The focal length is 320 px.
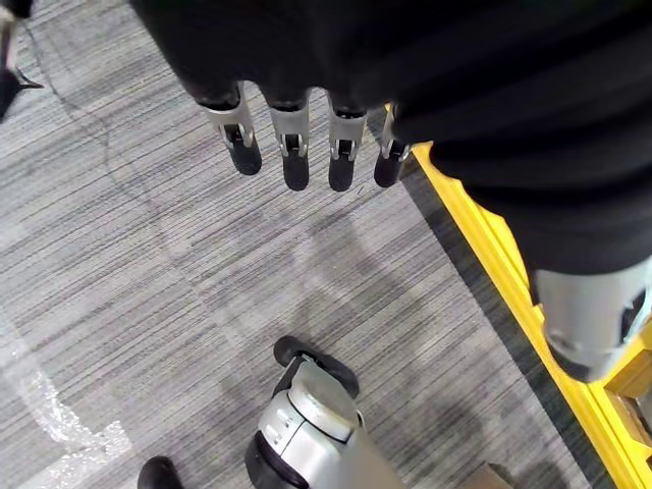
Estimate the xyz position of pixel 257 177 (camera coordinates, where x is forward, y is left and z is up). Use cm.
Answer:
(60.5, 14.5, 16.1)

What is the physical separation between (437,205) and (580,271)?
0.61 metres

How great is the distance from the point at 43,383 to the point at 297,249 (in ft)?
1.58

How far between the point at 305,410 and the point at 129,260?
0.47 meters

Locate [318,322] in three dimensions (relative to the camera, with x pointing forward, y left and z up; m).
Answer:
(0.595, 0.029, -0.111)

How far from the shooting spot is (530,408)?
0.63 m

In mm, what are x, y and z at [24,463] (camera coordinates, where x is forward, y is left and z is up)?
(521, 512, -332)

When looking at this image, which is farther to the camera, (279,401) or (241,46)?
(279,401)

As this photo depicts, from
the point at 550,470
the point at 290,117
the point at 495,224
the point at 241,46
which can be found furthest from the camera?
the point at 550,470

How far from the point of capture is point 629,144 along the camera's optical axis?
0.146ft

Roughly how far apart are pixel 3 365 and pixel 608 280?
0.78 m

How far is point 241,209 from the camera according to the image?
597 mm

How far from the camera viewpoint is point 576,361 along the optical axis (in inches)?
3.18

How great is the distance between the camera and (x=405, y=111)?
6.1 cm

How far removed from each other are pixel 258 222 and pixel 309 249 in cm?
10.7

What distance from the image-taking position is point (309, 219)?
61.0 cm

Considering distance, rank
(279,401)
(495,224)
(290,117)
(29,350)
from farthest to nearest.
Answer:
(29,350), (495,224), (279,401), (290,117)

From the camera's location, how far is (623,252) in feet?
0.19

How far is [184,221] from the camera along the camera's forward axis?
1.913 feet

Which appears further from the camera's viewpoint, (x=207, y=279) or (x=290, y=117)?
(x=207, y=279)

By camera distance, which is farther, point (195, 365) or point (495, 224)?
point (195, 365)

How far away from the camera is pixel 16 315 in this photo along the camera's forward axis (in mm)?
538

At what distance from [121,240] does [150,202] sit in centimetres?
8.4
